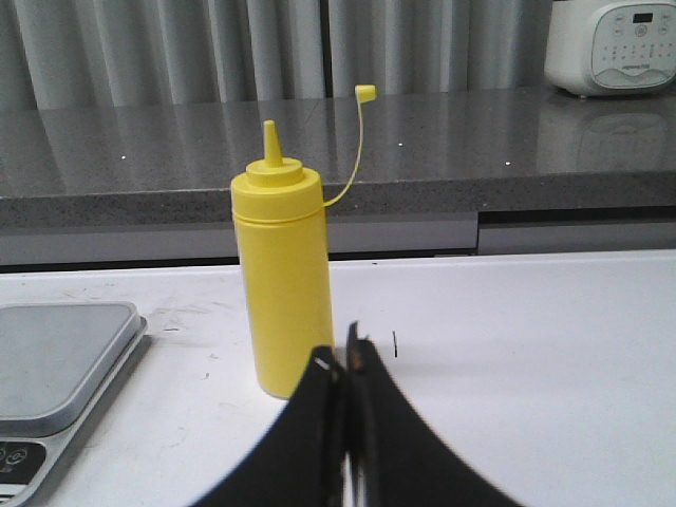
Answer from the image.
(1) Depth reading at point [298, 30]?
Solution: 109.8 cm.
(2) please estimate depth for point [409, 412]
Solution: Looks like 8.4 cm.
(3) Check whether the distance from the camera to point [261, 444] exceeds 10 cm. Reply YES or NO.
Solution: NO
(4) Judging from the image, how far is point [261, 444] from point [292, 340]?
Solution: ~29.5 cm
